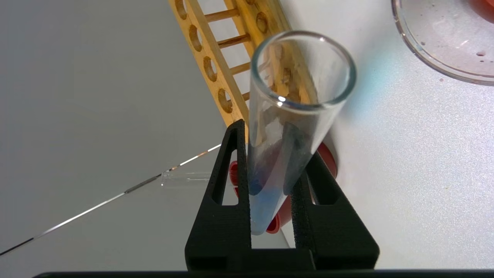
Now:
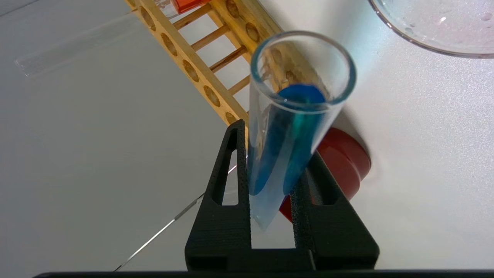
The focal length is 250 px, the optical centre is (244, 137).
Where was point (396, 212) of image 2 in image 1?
hidden
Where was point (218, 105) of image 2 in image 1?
[213, 80]
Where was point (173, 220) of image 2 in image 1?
[123, 193]
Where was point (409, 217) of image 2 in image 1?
hidden
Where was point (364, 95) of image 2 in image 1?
[350, 107]
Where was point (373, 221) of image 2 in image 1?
hidden
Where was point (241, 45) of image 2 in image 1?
[246, 33]
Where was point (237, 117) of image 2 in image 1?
[231, 98]
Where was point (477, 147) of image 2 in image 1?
[434, 172]
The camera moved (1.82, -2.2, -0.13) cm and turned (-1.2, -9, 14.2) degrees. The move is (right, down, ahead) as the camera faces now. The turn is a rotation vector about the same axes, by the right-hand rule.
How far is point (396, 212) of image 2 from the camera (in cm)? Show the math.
Same point in image 1: hidden, so can't triangulate
Depth ~ 27.1 cm
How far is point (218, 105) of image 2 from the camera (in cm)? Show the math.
Same point in image 1: (213, 80)
Lens distortion: small
With the camera's turn undone = (213, 80) rotated by (1.2, 9, -14.2) degrees = (238, 80)
Disparity in y = 80 - 105 = -25 px
Pixels from centre = 80 - 137 = -57 px
Depth = (focal length * move down - pixels from centre * move ahead) / disparity = (250 * (-2.2) - (-57) * (-0.13)) / (-25) = (-550 - 7.41) / (-25) = -557.41 / (-25) = 22.3 cm
